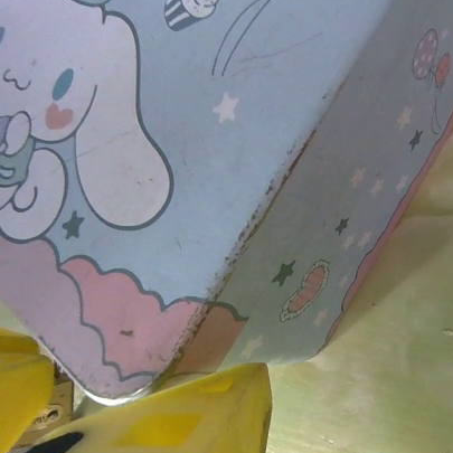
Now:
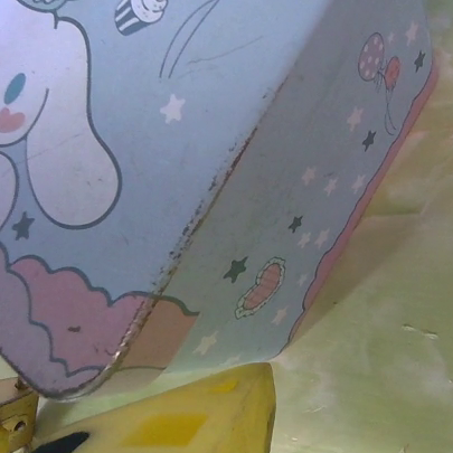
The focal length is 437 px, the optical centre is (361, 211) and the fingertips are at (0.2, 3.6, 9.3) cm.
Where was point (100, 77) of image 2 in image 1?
[149, 74]
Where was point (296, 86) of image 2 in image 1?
[355, 86]
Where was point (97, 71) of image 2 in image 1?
[147, 67]
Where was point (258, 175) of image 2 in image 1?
[313, 177]
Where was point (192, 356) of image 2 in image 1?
[239, 359]
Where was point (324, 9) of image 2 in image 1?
[388, 5]
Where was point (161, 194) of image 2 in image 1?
[215, 196]
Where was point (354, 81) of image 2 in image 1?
[407, 79]
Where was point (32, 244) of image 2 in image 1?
[83, 244]
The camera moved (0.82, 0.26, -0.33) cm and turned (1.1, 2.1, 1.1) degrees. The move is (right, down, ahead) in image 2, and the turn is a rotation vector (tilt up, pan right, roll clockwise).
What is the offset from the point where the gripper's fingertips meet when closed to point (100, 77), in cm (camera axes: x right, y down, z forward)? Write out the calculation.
Same point in image 1: (149, 74)
Lens distortion: small
Corrected for the turn = (149, 74) rotated by (-1.1, -2.1, -1.1) degrees = (128, 85)
Shift in x = 128 - 100 = 28 px
Pixels from centre = 128 - 361 = -233 px
Depth = (focal length * move right - pixels from centre * move ahead) / shift = (437 * 0.82 - (-233) * (-0.33)) / 28 = (358.34 - 76.89) / 28 = 281.45 / 28 = 10.1 cm
Right of the camera = (x - centre x) * depth / focal length = (100 - 361) * 10.1 / 437 = -6.0 cm
Down from the camera = (y - centre y) * depth / focal length = (77 - 211) * 10.1 / 437 = -3.1 cm
From the fingertips = (right, down, depth) - fingertips = (-6.0, -3.1, 10.1) - (0.2, 3.6, 9.3) = (-6.2, -6.7, 0.8) cm
Between the fingers? no
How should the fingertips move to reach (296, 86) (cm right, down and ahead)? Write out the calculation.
Same point in image 1: (355, 86)
Lens distortion: small
Corrected for the turn = (355, 86) rotated by (-1.1, -2.1, -1.1) degrees = (337, 95)
Shift in x = 337 - 296 = 41 px
Pixels from centre = 337 - 361 = -24 px
Depth = (focal length * move right - pixels from centre * move ahead) / shift = (437 * 0.82 - (-24) * (-0.33)) / 41 = (358.34 - 7.92) / 41 = 350.42 / 41 = 8.5 cm
Right of the camera = (x - centre x) * depth / focal length = (296 - 361) * 8.5 / 437 = -1.3 cm
Down from the camera = (y - centre y) * depth / focal length = (86 - 211) * 8.5 / 437 = -2.4 cm
From the fingertips = (right, down, depth) - fingertips = (-1.3, -2.4, 8.5) - (0.2, 3.6, 9.3) = (-1.5, -6.0, -0.8) cm
Between the fingers? no
